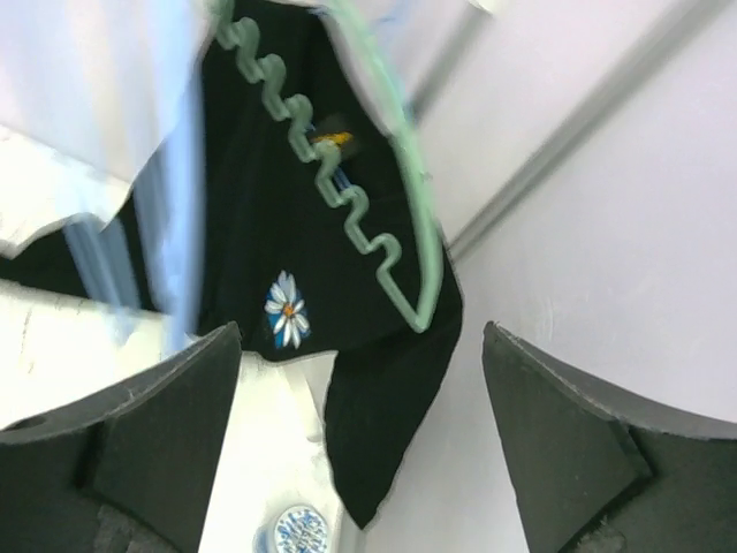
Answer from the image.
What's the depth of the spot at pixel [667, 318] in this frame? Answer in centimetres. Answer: ~35.5cm
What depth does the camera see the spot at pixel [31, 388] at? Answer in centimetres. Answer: ~49.8cm
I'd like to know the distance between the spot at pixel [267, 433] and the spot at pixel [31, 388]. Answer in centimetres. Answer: ~27.6cm
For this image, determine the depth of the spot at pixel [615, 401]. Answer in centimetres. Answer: ~8.6cm
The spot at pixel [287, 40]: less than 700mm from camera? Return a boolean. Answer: True
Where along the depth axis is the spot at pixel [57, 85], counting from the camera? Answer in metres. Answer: ~0.624m
